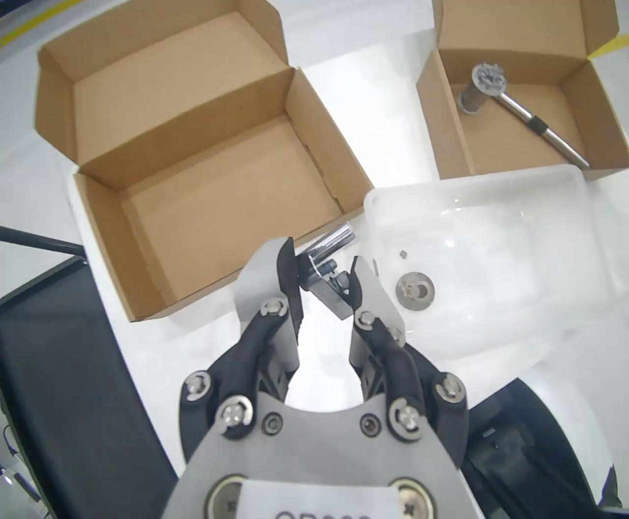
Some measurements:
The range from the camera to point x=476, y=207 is 14 inches.
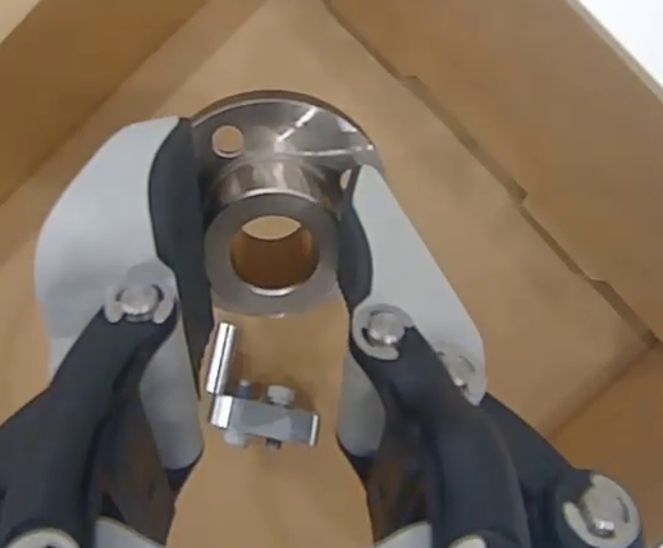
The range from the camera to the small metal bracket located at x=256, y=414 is 8 inches.
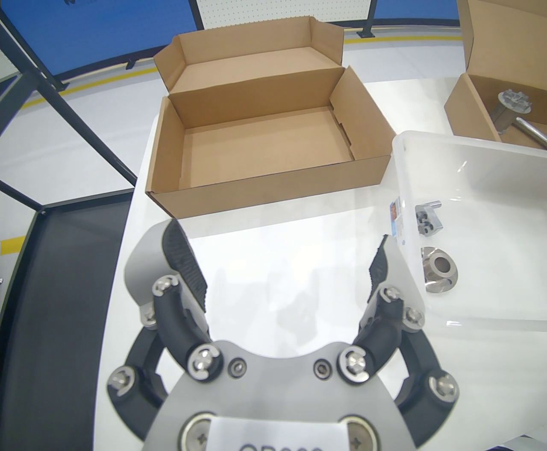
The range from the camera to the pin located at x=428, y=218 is 10 inches.
